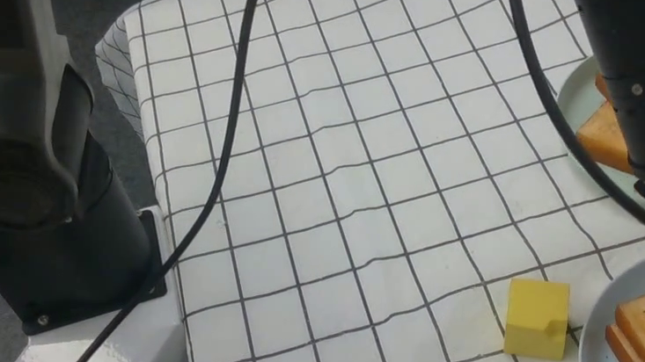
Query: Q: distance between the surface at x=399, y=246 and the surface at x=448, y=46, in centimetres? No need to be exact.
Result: 23
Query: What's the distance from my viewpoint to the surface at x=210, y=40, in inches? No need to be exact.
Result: 30
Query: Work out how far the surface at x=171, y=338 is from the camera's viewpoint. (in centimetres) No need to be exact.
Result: 54
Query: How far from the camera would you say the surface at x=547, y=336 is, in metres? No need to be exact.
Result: 0.46
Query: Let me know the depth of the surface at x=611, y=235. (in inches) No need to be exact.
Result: 21
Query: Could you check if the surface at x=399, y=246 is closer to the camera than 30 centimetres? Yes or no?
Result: No.
